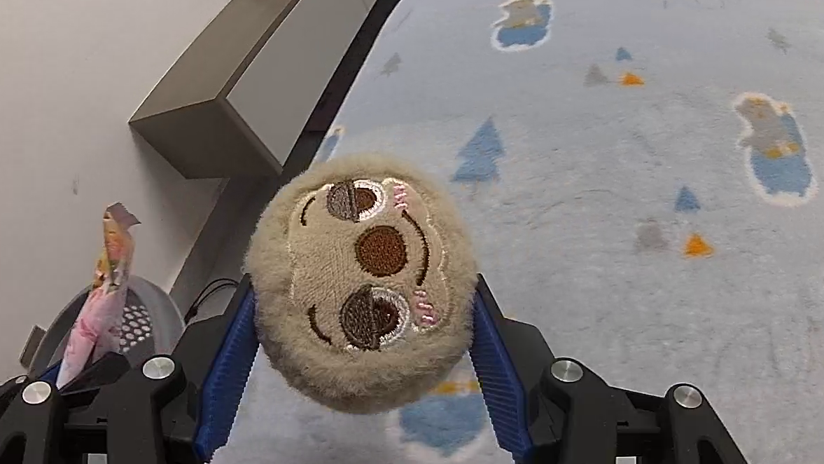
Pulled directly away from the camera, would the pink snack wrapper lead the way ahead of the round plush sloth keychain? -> yes
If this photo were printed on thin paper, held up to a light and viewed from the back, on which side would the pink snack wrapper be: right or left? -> right
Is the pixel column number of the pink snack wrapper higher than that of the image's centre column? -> no
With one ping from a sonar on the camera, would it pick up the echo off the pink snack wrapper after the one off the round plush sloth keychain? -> yes
